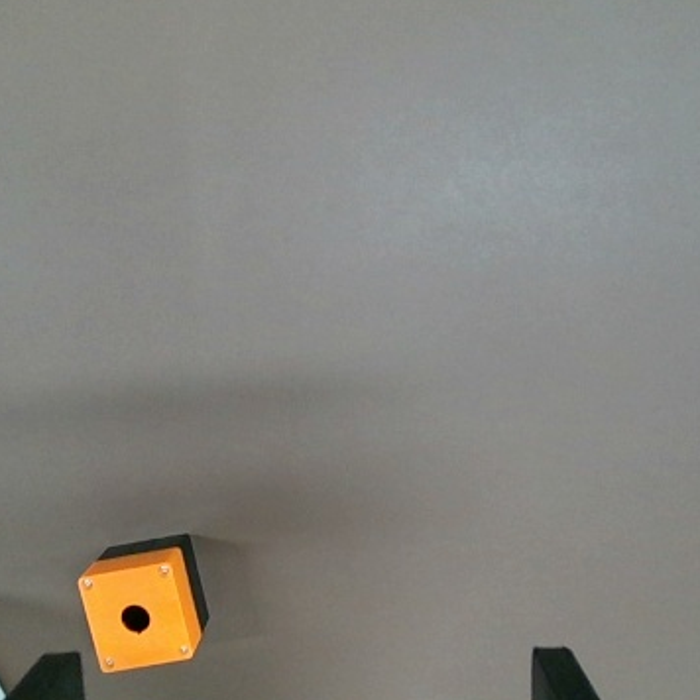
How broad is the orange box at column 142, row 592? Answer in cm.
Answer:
Roughly 8.9 centimeters
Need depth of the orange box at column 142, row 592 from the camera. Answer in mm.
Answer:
Roughly 560 millimeters
